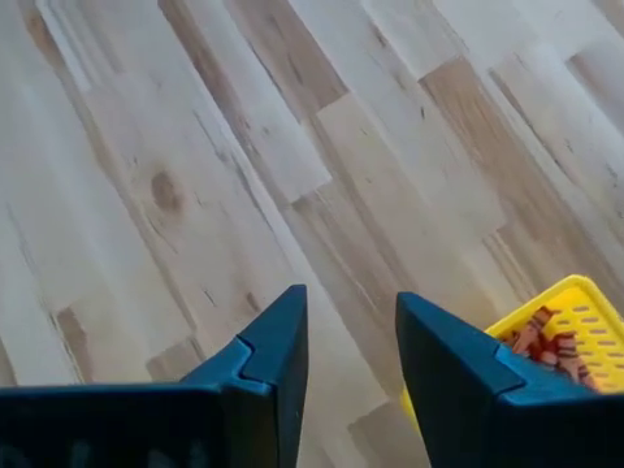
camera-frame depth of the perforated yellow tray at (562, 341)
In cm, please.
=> 23.5 cm
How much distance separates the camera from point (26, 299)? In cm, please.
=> 31.0 cm
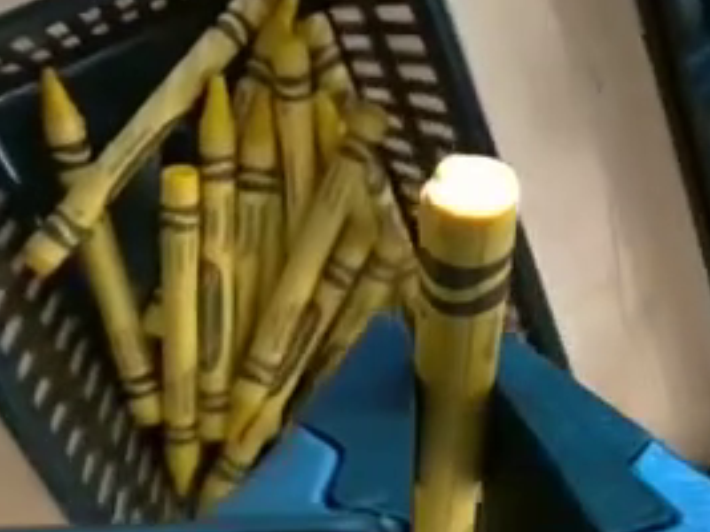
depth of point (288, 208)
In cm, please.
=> 21.2 cm
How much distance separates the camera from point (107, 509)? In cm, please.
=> 18.7 cm
